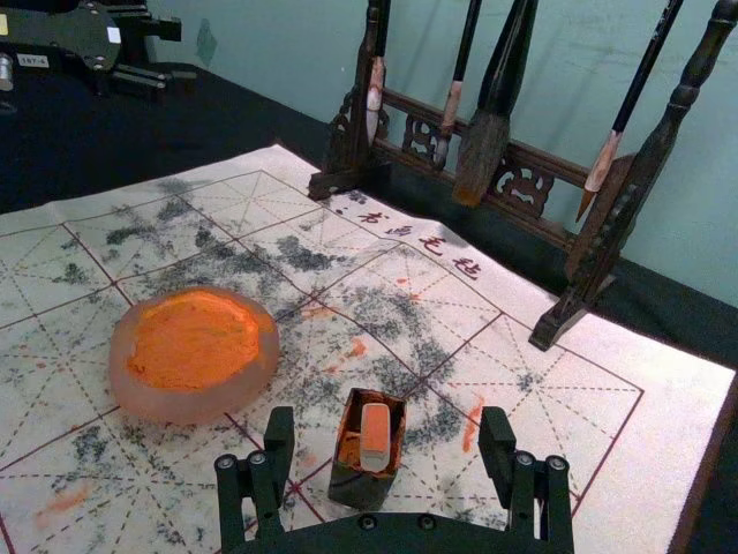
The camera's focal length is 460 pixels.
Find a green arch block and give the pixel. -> Not visible
Please estimate how far the surface at column 58, row 43 lies from the surface at column 536, row 338. No need to be exact. Write numbers in words. -> Four hundred millimetres
Does the surface at column 221, row 107 appear deeper in the image than the box? -> Yes
I'm wondering how far the surface at column 194, row 39 is from the surface at column 363, row 532. No need to be exact. Write numbers in words. -> Eight hundred seventy-four millimetres
dish visible? -> Yes
